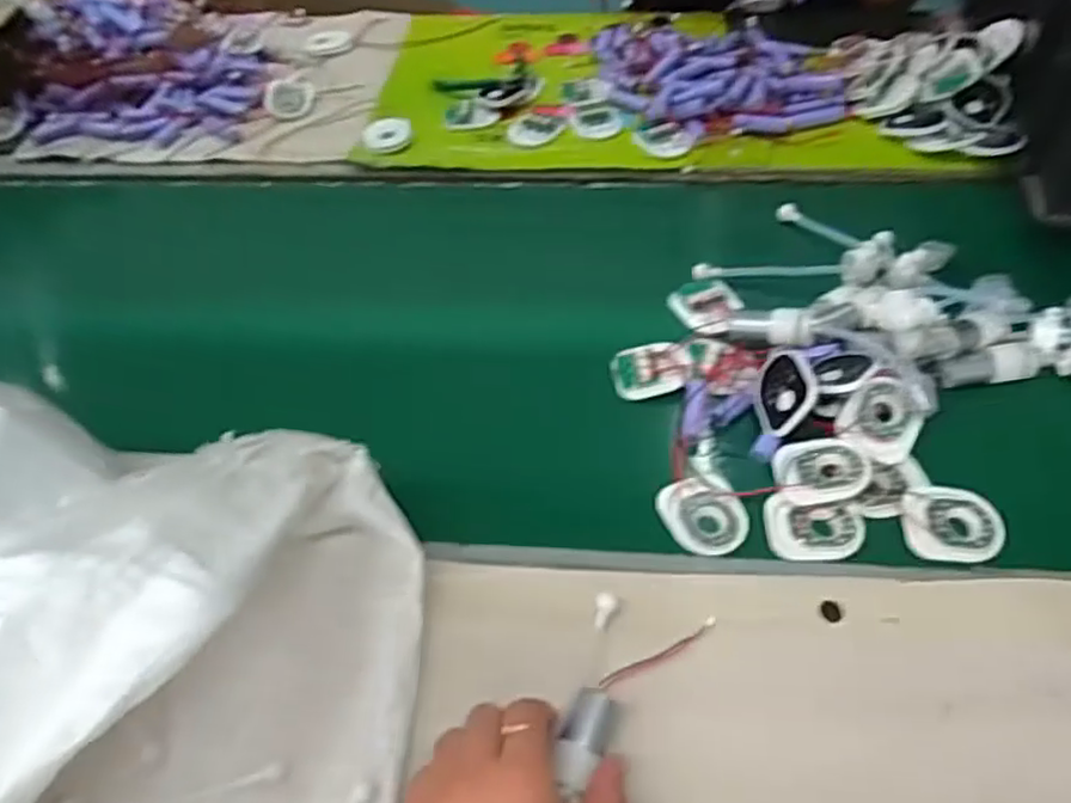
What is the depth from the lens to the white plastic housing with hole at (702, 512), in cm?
49.8
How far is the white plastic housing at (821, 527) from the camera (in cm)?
48.3
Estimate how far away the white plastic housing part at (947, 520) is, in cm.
47.6
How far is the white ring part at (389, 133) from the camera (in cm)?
78.7
